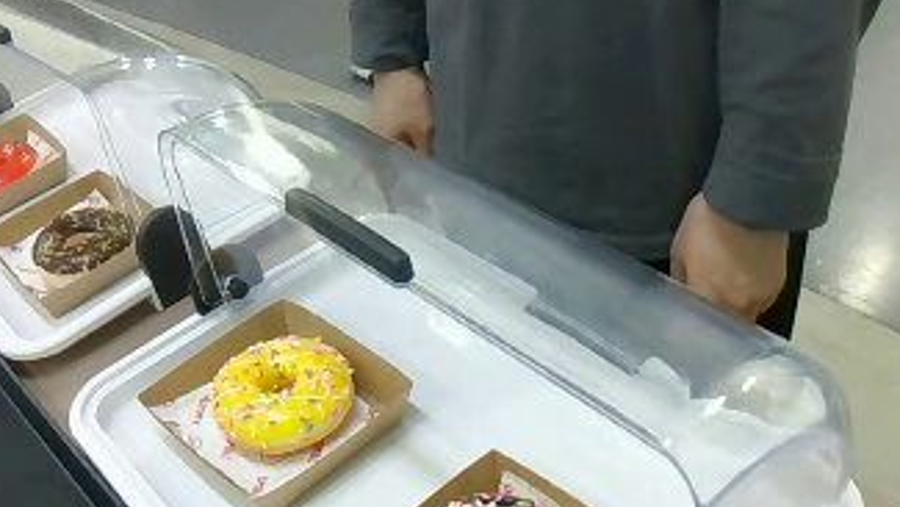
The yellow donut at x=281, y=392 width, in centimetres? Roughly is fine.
9 centimetres wide.
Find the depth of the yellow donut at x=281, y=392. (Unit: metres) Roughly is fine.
I'd say 0.64 metres.
